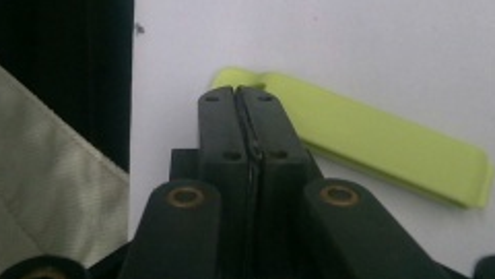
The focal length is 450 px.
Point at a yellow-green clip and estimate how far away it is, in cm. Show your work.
Location: (390, 147)
Opposite edges: (214, 79), (490, 185)
Span in the image = √((490 - 214)² + (185 - 79)²) = 296 px
Real span ≈ 6.8 cm
Distance = focal length · real span / span in the image = 450 · 6.8 / 296 = 10.3 cm
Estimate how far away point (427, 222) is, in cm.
10.6
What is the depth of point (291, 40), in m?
0.12
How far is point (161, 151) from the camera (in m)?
0.12
